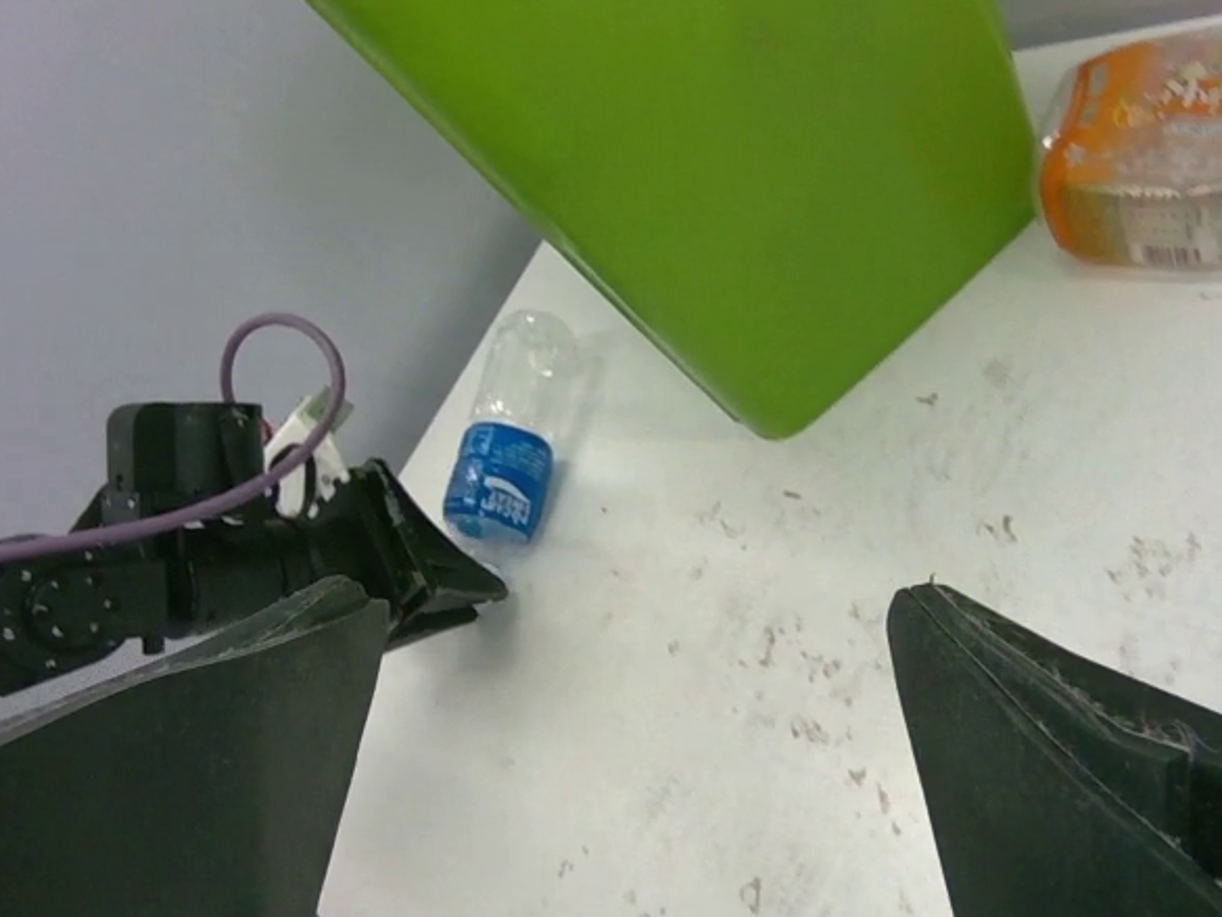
How wide is the bottle at (494, 502), for grasping purposes? Use m. Round it.
Answer:
0.06 m
